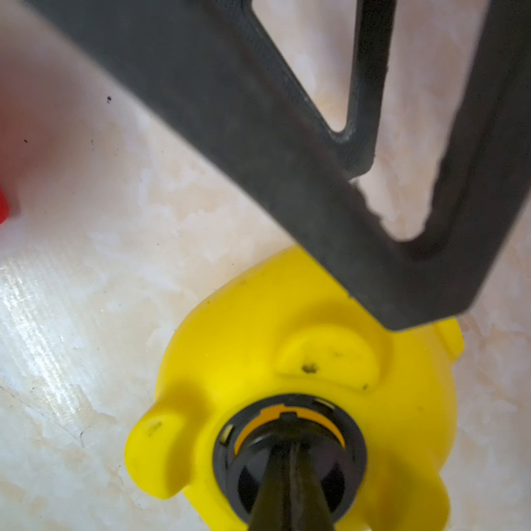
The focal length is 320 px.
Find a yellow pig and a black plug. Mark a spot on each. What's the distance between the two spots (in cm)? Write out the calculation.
Yellow pig: pixel (239, 351), depth ~ 9.3 cm
Black plug: pixel (339, 477), depth ~ 9.4 cm
Difference across the image ~ 4.5 cm
Depth difference = 9.4 - 9.3 = 0.1 cm
Straight-line distance = sqrt(difference across the image**2 + depth difference**2) = sqrt(4.5**2 + 0.1**2) = 4.5 cm
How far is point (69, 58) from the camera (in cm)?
15.9
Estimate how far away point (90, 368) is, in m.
0.175
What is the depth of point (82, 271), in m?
0.169
